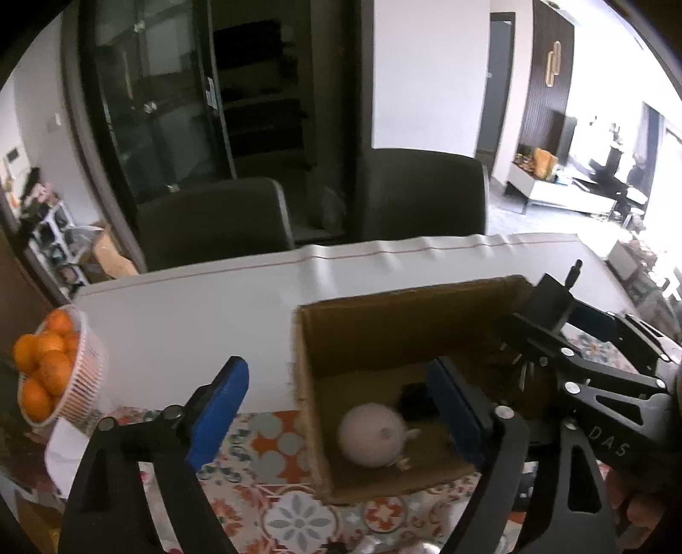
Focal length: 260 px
distance camera the spot at pixel (x=426, y=165)
Give it in millimetres. Reply in plain English. It's roughly 598 mm from the lens.
For this image, determine the depth of the spot at pixel (x=452, y=201). Give it in millimetres. Reply in plain English. That's 635 mm.
Depth ordering question: the spot at pixel (x=211, y=151) in front of the spot at pixel (x=545, y=346) relative to the camera? no
Which of these is closer to the viewer: the spot at pixel (x=473, y=453) or the spot at pixel (x=475, y=253)? Reply in plain English. The spot at pixel (x=473, y=453) is nearer.
Find the depth of the spot at pixel (x=382, y=294). Give it in millimetres. Reply in plain English. About 214 mm from the camera.
